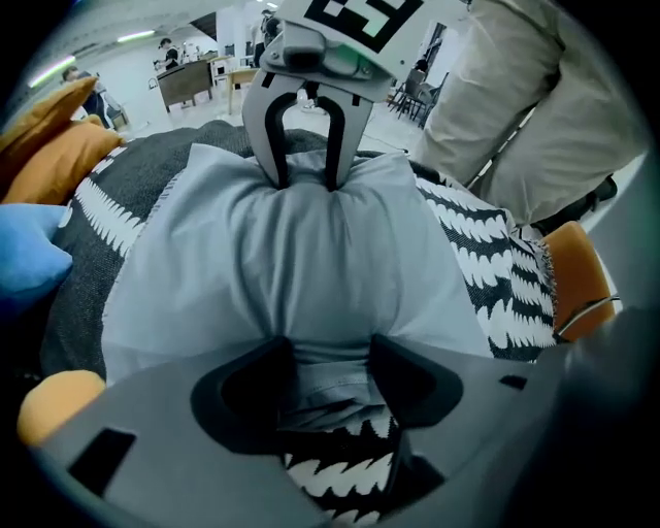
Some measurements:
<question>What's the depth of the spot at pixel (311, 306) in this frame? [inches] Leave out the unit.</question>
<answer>3.9</answer>
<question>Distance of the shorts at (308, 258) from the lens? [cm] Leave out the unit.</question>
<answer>11.2</answer>
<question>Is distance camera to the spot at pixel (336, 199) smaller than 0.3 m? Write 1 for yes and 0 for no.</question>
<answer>1</answer>
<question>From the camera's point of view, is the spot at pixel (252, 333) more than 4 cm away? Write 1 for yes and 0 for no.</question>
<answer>1</answer>
